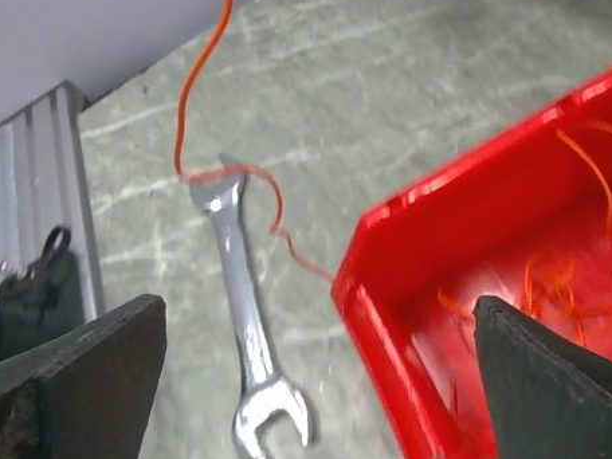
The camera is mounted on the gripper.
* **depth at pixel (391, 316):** 0.307 m
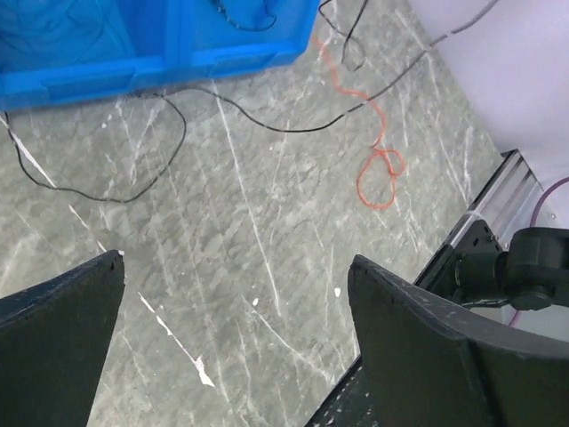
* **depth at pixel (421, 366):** 0.088 m
